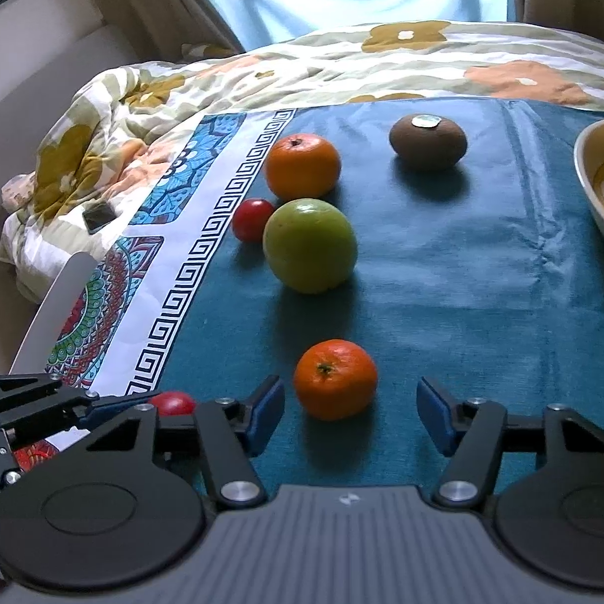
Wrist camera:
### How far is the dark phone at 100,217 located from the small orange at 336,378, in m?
0.852 meters

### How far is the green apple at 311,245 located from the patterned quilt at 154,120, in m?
1.025 meters

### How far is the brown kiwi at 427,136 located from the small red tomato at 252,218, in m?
0.138 meters

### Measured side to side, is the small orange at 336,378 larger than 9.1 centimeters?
No

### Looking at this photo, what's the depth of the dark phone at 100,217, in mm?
731 millimeters

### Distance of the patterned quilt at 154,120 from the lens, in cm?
90.5 centimeters

